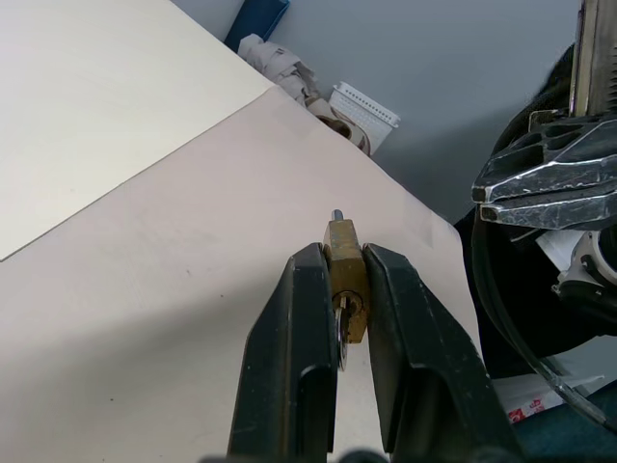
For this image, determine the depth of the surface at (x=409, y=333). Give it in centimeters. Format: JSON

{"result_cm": 6.6}

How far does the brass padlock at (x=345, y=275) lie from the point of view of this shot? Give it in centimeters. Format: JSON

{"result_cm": 9.0}

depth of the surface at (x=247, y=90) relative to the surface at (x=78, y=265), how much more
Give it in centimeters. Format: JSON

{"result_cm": 29.1}

